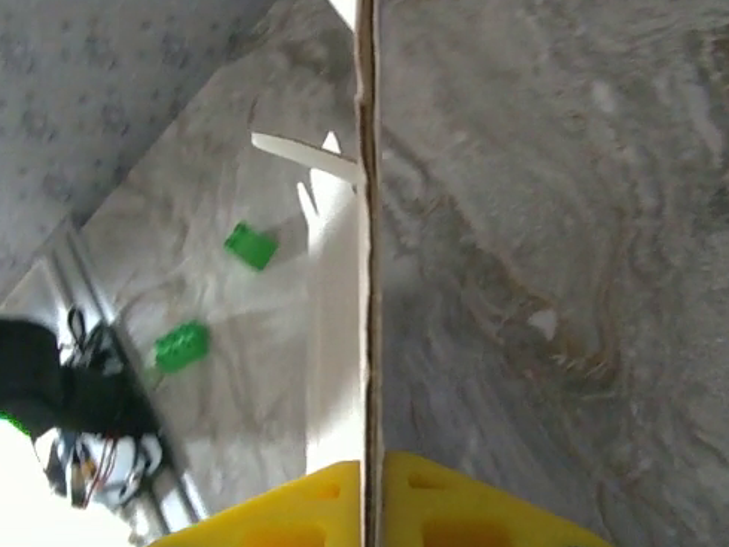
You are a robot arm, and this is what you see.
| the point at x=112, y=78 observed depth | 69.9 cm |
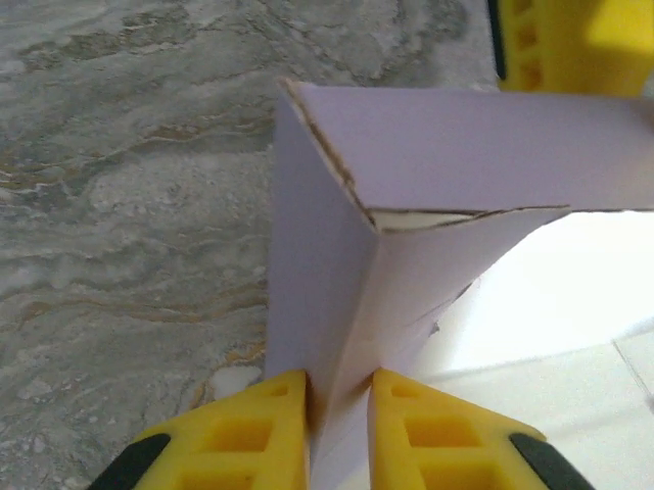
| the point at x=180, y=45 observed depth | 28.3 cm |
